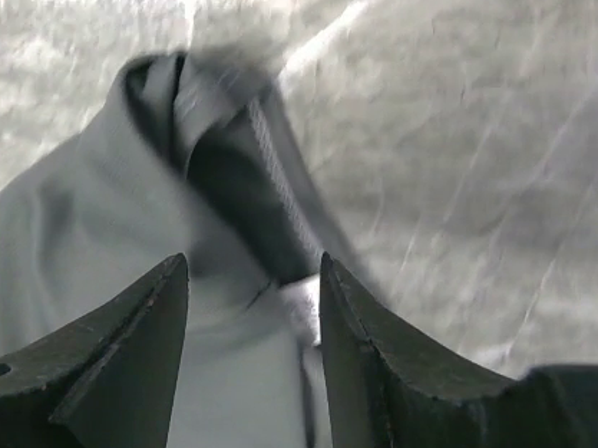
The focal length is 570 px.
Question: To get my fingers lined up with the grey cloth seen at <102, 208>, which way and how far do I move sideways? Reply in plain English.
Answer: To be in line with the grey cloth seen at <102, 208>, the fingertips should slide 4.8cm left.

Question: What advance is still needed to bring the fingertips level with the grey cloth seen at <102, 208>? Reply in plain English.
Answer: Along where the gripper points, the separation between its tips and the grey cloth seen at <102, 208> is 2.9cm.

